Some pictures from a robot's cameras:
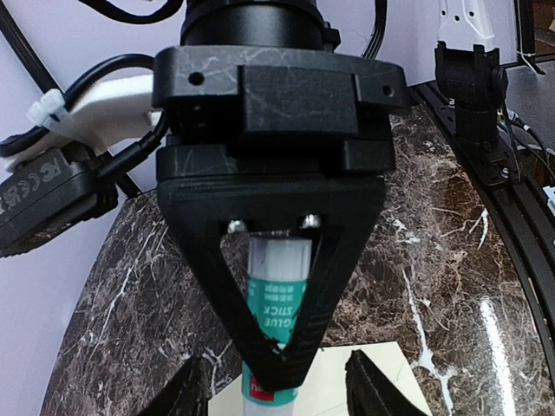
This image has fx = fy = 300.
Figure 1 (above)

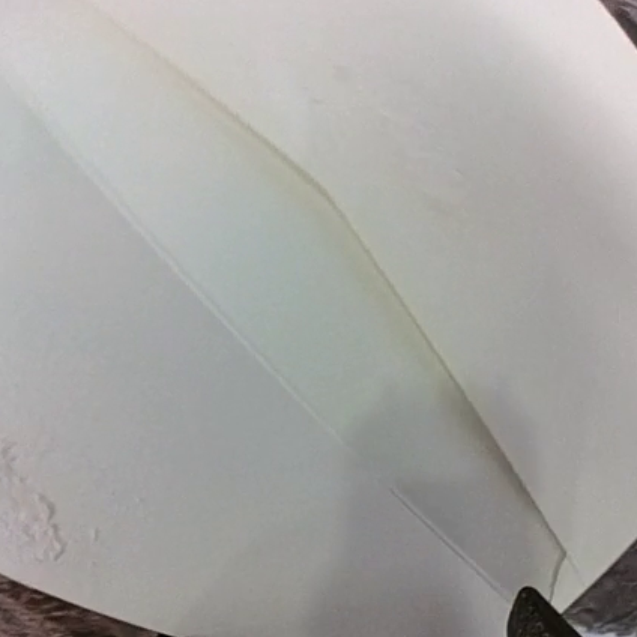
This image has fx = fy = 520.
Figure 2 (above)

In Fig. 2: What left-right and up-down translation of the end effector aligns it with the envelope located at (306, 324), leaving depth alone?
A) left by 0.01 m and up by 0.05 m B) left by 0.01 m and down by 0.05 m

A) left by 0.01 m and up by 0.05 m

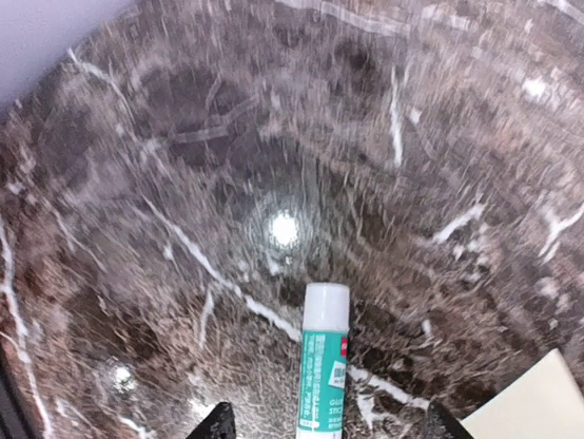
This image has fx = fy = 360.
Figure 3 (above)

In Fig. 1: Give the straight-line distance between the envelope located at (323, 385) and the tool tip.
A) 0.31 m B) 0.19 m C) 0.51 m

B) 0.19 m

